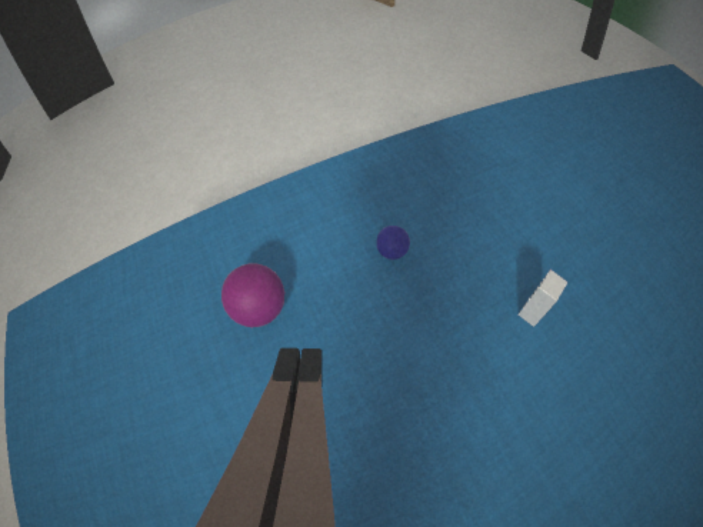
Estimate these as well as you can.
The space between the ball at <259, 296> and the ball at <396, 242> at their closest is 9.6 cm.
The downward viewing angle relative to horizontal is 57°.
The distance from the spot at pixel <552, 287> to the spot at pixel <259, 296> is 24.2 cm.
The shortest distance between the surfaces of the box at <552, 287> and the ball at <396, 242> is 12.2 cm.
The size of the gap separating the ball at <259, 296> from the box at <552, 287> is 21.5 cm.
